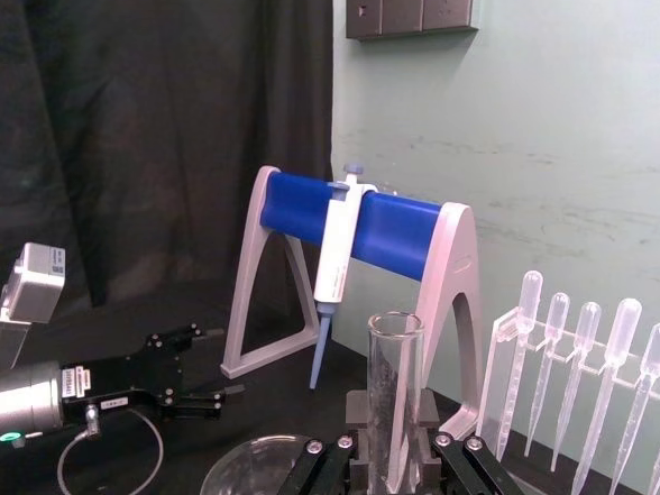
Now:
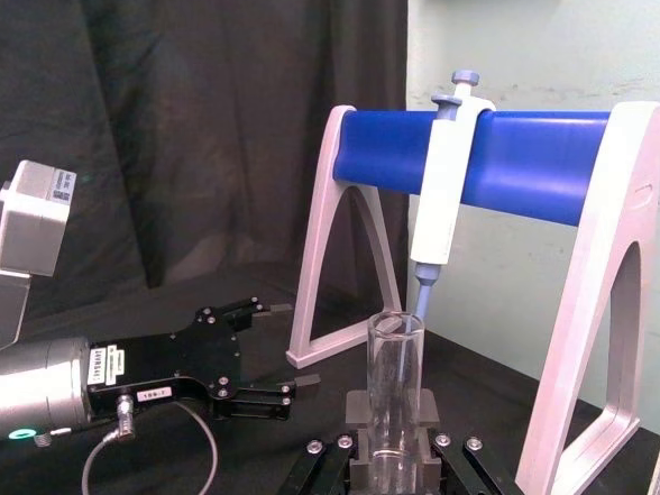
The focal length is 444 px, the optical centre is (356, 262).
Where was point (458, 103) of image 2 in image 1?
[347, 189]
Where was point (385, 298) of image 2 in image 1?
[306, 316]
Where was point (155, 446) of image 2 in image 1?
[108, 446]
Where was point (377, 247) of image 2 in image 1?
[299, 277]
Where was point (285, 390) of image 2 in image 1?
[217, 397]
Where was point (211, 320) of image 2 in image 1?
[158, 344]
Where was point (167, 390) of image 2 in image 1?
[125, 399]
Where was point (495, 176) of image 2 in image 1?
[374, 241]
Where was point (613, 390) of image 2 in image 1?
[466, 393]
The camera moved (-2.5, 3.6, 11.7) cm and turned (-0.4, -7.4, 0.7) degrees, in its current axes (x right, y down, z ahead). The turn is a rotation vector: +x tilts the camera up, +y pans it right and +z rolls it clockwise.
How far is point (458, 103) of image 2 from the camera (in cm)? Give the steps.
Match in image 1: (347, 189)
Lens distortion: small
With the camera's turn undone = (347, 189) rotated by (0.4, 7.4, -0.7) degrees = (404, 185)
Parallax in y = 185 - 103 = 82 px
Pixels from centre = 185 - 262 = -77 px
Depth = (focal length × move down - pixels from centre × move ahead) / parallax = (444 × 3.6 - (-77) × 11.7) / 82 = (1598.4 - (-900.9)) / 82 = 2499.3 / 82 = 30.5 cm
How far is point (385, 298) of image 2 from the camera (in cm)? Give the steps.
Match in image 1: (306, 316)
Lens distortion: small
With the camera's turn undone = (306, 316) rotated by (0.4, 7.4, -0.7) degrees = (364, 313)
Parallax in x = 364 - 385 = -21 px
Pixels from centre = 364 - 356 = 8 px
Depth = (focal length × move right - pixels from centre × move ahead) / parallax = (444 × (-2.5) - 8 × 11.7) / (-21) = (-1110 - 93.6) / (-21) = -1203.6 / (-21) = 57.3 cm
